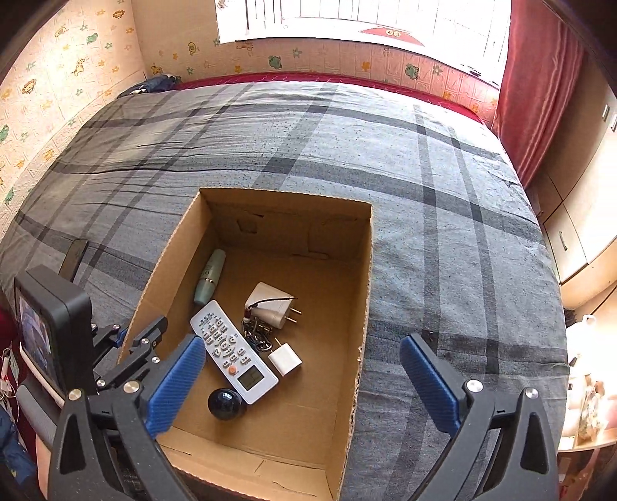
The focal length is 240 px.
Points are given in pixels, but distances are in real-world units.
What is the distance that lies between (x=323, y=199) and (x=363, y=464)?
31.2 cm

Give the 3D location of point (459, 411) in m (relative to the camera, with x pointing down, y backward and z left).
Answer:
(0.051, -0.059, -0.055)

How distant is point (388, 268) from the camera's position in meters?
0.333

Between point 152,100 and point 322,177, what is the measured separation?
101.7 cm

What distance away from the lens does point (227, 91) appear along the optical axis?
686 millimetres

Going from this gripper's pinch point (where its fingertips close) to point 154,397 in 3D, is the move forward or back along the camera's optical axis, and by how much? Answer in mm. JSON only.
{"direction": "back", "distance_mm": 66}

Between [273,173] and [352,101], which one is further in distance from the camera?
[352,101]

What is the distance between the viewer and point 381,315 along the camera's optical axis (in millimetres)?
297

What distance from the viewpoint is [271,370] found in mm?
266

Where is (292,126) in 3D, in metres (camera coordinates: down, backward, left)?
(-0.366, -0.538, 0.030)

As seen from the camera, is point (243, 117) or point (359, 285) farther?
point (243, 117)

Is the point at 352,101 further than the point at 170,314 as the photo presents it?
Yes

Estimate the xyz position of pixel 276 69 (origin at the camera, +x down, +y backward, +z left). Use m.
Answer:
(-1.058, -0.939, 0.150)

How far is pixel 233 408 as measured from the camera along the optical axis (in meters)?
0.213

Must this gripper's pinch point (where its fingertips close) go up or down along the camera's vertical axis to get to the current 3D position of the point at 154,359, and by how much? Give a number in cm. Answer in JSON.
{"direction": "down", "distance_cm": 3.8}

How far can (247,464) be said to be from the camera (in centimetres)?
17.6

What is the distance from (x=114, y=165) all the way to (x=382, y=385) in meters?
0.891

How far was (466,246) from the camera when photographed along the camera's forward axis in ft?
1.149

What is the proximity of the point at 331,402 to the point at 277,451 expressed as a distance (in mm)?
88

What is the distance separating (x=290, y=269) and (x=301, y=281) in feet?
0.080

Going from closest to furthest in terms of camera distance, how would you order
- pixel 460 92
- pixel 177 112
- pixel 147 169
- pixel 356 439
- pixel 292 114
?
pixel 356 439
pixel 147 169
pixel 292 114
pixel 177 112
pixel 460 92

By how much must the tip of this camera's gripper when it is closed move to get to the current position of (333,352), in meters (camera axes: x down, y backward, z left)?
(0.068, -0.146, -0.035)

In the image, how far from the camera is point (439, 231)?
1.205 ft

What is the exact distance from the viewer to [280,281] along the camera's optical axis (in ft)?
1.074

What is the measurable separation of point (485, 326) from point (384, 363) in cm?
17.9

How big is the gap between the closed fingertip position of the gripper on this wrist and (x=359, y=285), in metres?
0.136

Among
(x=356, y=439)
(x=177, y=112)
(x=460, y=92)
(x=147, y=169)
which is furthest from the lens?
(x=460, y=92)
